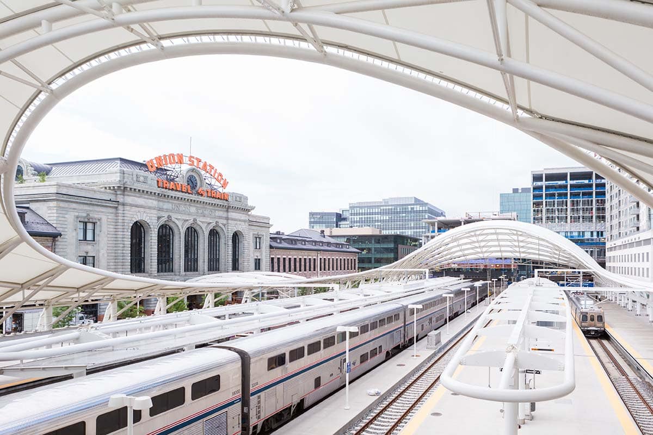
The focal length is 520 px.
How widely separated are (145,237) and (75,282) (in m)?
30.3

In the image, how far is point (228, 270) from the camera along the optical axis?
215 feet

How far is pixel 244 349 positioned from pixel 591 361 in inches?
873

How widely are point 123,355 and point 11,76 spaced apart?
7.41 m

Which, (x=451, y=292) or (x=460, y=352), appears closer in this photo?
(x=460, y=352)

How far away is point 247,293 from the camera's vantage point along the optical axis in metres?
39.5

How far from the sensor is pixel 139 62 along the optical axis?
13.4 m

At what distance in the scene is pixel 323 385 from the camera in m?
19.4

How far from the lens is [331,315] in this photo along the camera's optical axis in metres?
23.4

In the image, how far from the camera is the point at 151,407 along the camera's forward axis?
11.4 metres

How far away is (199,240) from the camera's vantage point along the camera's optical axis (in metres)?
61.5

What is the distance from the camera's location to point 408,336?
3244cm

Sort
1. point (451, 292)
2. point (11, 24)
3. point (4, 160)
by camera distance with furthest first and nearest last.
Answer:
point (451, 292) → point (4, 160) → point (11, 24)

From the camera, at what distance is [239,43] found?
12602 mm

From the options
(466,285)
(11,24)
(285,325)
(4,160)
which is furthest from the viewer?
(466,285)

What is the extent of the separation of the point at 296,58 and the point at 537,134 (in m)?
6.73

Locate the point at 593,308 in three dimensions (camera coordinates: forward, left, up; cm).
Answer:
(4228, -2159, -733)

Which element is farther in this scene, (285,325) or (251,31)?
(285,325)

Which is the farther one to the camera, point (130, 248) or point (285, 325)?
point (130, 248)

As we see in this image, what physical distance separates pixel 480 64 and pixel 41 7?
9.13 metres

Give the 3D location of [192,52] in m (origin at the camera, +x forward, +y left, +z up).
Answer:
(12.88, 3.29, 4.07)

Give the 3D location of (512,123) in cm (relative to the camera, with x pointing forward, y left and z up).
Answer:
(1291, -460, 233)

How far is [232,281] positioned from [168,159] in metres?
17.3
